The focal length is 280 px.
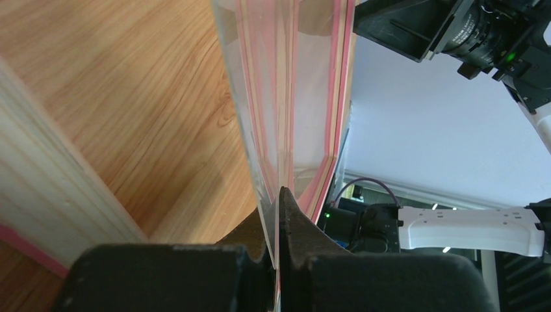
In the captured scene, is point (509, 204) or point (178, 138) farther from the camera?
point (509, 204)

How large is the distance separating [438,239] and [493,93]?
337 mm

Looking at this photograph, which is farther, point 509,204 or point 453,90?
point 509,204

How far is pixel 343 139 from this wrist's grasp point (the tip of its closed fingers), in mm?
556

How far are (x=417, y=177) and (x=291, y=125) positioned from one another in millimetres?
746

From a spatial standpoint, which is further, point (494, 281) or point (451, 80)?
point (494, 281)

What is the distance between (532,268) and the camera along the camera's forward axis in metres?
3.178

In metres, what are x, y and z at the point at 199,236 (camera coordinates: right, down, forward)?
(-0.040, 0.038, 0.139)

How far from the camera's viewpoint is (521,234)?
0.412 metres

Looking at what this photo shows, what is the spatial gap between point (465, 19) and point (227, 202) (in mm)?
324

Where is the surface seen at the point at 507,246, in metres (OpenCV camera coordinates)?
(0.347, 0.134, 0.425)

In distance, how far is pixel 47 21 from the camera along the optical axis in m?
0.059

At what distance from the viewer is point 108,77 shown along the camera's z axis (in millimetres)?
75

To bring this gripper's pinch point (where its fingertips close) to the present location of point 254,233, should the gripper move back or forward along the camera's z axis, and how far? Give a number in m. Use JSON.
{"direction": "back", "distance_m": 0.065}

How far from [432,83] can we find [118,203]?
0.657m

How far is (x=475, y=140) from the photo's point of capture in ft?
2.194

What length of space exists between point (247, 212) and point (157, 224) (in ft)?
0.291

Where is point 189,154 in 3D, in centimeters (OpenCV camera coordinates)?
(-3.8, -0.2, 11.6)

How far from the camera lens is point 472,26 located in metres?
0.310

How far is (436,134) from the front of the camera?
0.697 m

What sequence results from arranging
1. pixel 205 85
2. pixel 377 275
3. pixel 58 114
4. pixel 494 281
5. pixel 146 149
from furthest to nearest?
pixel 494 281 > pixel 205 85 > pixel 146 149 > pixel 58 114 > pixel 377 275

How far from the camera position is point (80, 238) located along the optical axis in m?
0.074

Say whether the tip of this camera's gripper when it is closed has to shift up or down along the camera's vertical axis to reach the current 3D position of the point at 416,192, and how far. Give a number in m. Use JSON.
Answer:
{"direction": "down", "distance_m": 0.086}

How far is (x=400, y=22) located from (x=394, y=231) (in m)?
0.338

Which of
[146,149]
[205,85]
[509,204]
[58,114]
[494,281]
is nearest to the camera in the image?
[58,114]

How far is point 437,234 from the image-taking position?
0.462m

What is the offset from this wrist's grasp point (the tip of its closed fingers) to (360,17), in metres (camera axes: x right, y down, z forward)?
(0.084, -0.163, 0.139)
